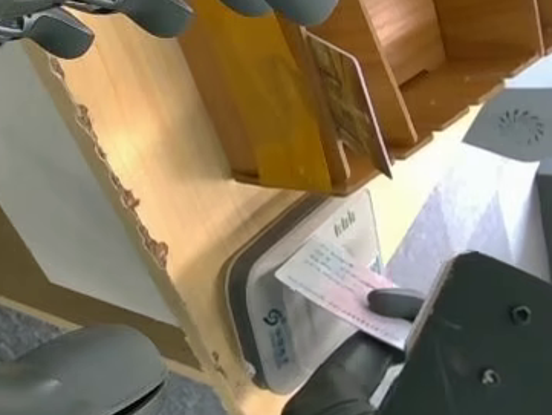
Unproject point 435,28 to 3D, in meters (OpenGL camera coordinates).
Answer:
(0.084, 0.097, -0.371)

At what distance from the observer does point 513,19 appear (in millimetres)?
350

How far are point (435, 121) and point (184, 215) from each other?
0.13 metres

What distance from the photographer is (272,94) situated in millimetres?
299

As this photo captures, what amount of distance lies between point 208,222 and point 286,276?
0.167 feet

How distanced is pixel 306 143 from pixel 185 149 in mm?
58

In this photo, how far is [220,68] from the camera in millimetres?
303

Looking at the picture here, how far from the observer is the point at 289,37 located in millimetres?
272

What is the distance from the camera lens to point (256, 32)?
0.28 meters

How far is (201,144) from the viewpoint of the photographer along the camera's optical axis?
0.33m

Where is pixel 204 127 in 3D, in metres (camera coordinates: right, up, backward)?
(-0.036, 0.040, -0.326)

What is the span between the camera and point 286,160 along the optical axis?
0.32 m

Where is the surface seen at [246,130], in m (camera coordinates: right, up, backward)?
(-0.015, 0.037, -0.321)

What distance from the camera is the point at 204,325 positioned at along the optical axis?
34.4cm

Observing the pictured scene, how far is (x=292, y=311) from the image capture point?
0.36 meters
